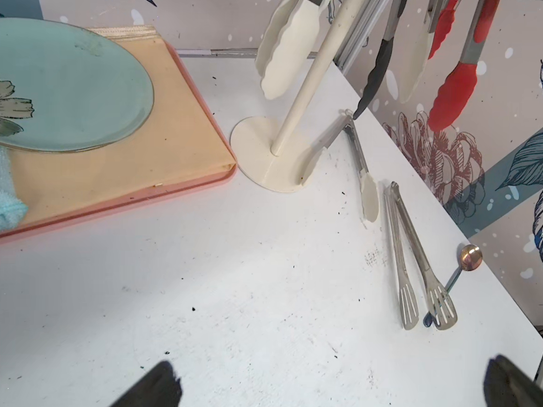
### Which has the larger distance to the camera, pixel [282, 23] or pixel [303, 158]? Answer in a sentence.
Pixel [303, 158] is further away.

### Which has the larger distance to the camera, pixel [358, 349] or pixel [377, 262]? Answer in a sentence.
Pixel [377, 262] is further away.

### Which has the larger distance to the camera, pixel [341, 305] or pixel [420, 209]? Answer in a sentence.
Pixel [420, 209] is further away.

